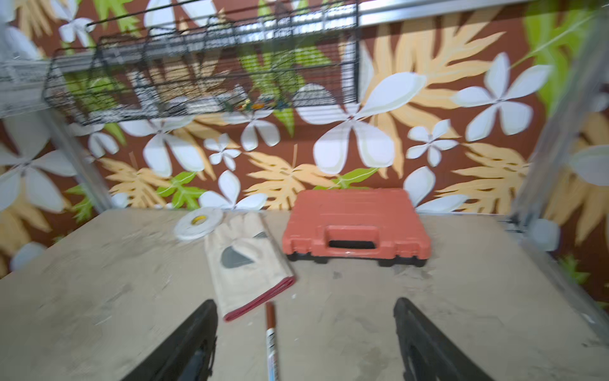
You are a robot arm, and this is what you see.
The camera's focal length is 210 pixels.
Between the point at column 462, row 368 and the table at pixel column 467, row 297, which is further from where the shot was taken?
table at pixel column 467, row 297
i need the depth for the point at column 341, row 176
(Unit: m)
0.536
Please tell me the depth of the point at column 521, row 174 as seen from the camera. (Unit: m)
0.454
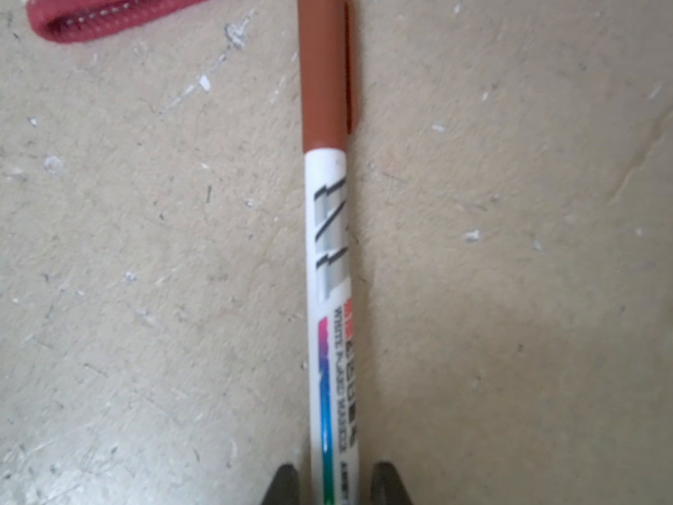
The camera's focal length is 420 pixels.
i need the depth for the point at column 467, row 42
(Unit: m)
0.109
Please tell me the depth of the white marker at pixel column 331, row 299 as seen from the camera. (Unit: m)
0.094
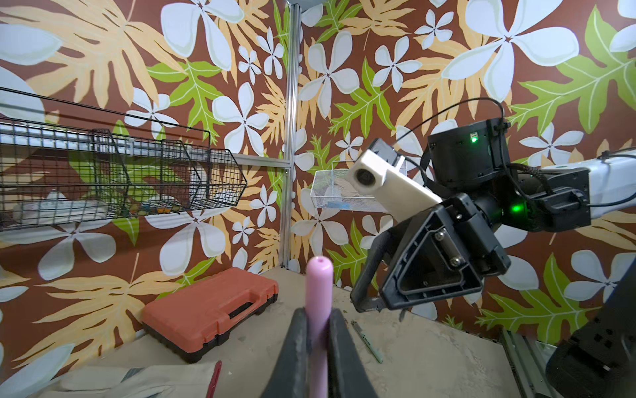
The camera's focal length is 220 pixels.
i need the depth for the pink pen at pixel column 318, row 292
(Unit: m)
0.081
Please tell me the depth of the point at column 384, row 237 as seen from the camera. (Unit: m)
0.217
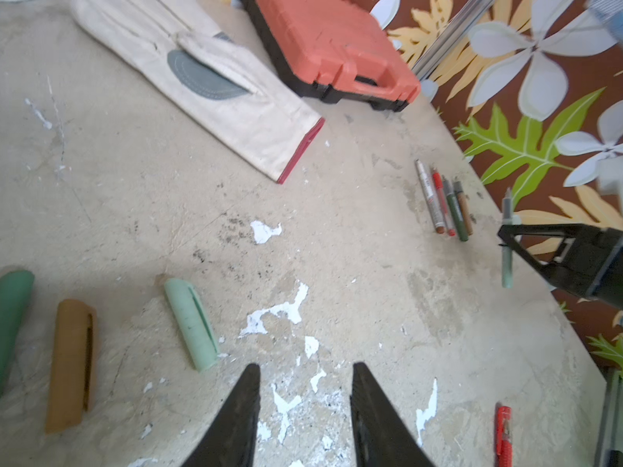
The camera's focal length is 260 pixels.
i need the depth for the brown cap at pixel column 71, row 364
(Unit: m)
0.128
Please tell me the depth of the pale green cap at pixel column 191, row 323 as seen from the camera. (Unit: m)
0.161
